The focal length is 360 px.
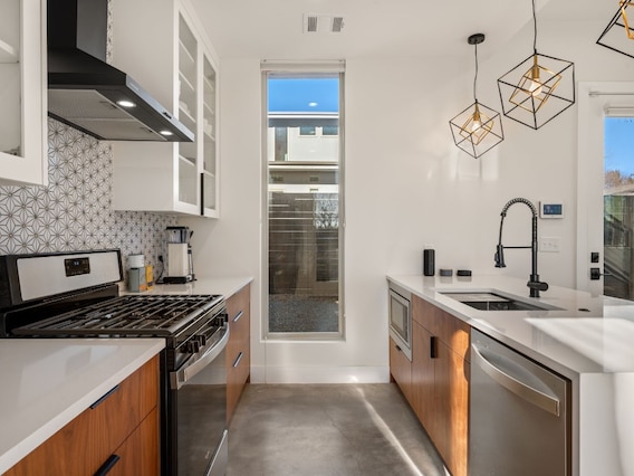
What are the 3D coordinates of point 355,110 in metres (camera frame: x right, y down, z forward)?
(0.32, -1.06, 3.01)

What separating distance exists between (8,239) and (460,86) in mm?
3151

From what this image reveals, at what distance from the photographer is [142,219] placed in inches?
96.6

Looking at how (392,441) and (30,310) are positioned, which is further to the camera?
(392,441)

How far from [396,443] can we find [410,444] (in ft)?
0.25

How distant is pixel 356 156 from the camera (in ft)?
9.88

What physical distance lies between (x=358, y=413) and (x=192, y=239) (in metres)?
1.86

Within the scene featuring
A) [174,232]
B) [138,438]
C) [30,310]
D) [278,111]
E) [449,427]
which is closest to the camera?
[138,438]

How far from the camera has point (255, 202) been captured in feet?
9.85

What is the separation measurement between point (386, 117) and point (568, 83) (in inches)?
58.4

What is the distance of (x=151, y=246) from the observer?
8.44 feet

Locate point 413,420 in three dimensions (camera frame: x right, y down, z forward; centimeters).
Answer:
(63, 120, 238)

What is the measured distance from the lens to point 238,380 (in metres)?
2.42

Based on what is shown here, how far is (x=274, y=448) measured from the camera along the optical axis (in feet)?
6.78

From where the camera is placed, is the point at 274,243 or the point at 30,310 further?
the point at 274,243

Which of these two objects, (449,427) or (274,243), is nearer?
(449,427)

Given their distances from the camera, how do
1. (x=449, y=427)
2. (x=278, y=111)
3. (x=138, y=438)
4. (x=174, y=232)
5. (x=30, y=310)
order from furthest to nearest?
(x=278, y=111)
(x=174, y=232)
(x=449, y=427)
(x=30, y=310)
(x=138, y=438)

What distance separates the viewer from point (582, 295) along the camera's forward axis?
77.4 inches

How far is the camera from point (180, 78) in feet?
7.08

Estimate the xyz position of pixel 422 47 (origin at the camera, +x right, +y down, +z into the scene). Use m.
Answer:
(0.82, -1.49, 2.83)

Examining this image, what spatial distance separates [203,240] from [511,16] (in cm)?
273

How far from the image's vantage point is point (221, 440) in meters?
1.72

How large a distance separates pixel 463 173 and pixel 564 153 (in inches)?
31.7
